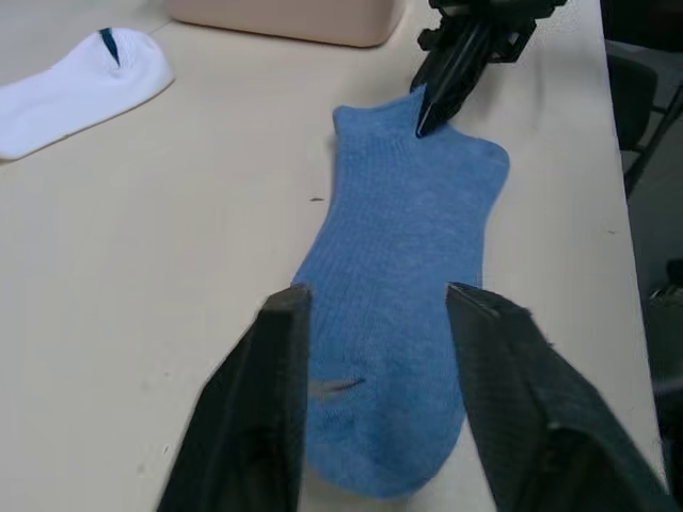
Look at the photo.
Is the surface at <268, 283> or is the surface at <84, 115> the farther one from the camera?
Between the surface at <268, 283> and the surface at <84, 115>, the more distant from the lens is the surface at <84, 115>.

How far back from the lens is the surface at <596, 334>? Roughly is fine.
In camera coordinates, the surface at <596, 334> has a depth of 0.18 m.

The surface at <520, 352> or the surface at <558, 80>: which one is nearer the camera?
Comparing how far the surface at <520, 352> and the surface at <558, 80> are from the camera, the nearer is the surface at <520, 352>.

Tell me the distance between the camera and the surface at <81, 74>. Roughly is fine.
The distance between the lens and the surface at <81, 74> is 0.32 m.

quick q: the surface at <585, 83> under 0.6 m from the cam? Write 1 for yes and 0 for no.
1

